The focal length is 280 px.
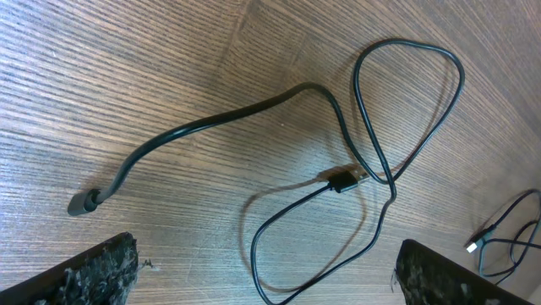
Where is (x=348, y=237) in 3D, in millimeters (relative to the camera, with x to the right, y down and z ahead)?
(70, 76, 248)

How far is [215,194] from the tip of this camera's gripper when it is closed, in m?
0.081

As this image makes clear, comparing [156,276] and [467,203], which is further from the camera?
[467,203]

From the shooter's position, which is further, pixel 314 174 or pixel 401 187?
pixel 401 187

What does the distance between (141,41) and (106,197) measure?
0.080 m

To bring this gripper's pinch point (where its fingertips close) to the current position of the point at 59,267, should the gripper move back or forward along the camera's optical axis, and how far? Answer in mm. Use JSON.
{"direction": "back", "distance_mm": 28}

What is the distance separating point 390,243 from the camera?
28.4 cm

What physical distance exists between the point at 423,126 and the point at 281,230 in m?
0.146

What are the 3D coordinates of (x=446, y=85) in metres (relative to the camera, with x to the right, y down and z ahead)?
(0.142, -0.054, 0.220)

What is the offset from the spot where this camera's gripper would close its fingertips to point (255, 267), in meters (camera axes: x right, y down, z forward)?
(-0.011, 0.054, 0.115)

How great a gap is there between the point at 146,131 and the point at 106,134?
1.8 cm

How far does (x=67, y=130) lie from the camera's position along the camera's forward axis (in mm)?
122

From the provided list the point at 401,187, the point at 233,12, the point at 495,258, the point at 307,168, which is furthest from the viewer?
the point at 495,258

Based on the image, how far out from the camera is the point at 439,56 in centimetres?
20.3

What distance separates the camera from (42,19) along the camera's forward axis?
10.4 centimetres

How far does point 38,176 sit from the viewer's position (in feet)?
0.409

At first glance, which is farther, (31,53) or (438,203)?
(438,203)

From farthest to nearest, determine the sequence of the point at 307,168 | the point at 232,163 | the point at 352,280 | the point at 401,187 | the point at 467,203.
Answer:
1. the point at 467,203
2. the point at 352,280
3. the point at 401,187
4. the point at 307,168
5. the point at 232,163

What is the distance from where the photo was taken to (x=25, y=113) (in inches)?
4.47

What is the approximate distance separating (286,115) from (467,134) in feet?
0.669

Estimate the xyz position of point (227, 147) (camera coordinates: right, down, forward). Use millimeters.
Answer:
(-25, -3, 160)

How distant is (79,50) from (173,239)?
0.113m

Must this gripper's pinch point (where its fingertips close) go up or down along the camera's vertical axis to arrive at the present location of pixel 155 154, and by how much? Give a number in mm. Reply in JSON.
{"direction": "up", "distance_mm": 33}

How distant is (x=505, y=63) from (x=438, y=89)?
84 mm

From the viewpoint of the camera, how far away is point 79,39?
0.111 m

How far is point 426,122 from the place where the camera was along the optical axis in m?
0.228

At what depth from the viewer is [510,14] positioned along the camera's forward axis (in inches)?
8.57
